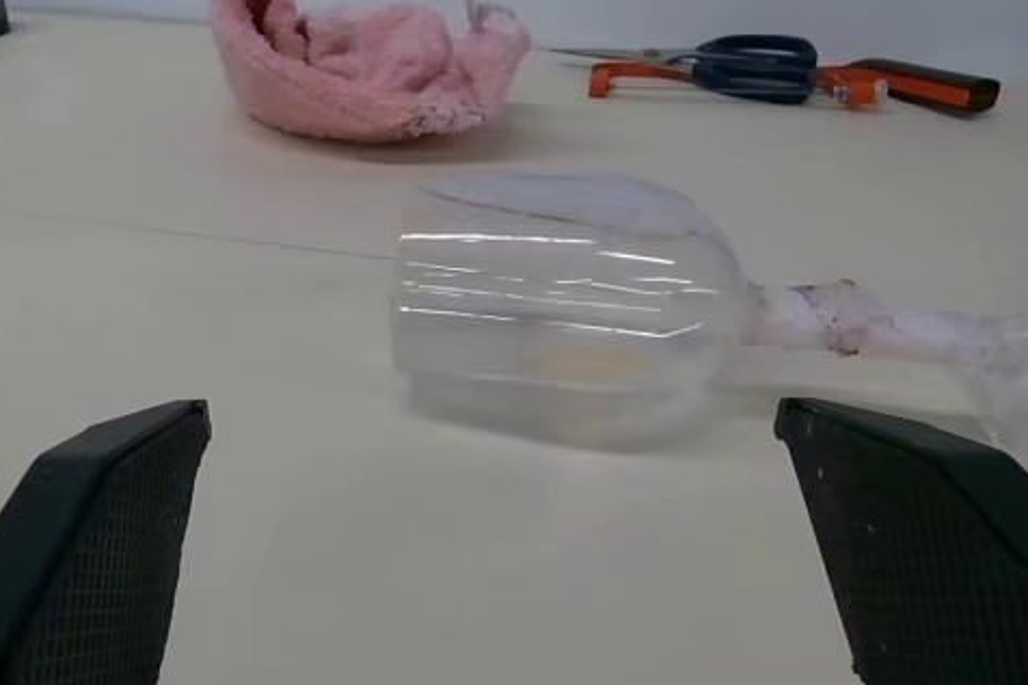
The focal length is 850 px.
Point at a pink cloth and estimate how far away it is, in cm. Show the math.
Location: (379, 74)
Edge pixels: (222, 50), (517, 68)
Size in pixels = √((517 - 222)² + (68 - 50)²) = 296 px
True size ≈ 15.5 cm
Depth = focal length · true size / size in pixels = 850 · 15.5 / 296 = 44.5 cm
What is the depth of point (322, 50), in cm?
44.4
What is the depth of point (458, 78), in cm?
44.5
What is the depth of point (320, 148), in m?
0.45
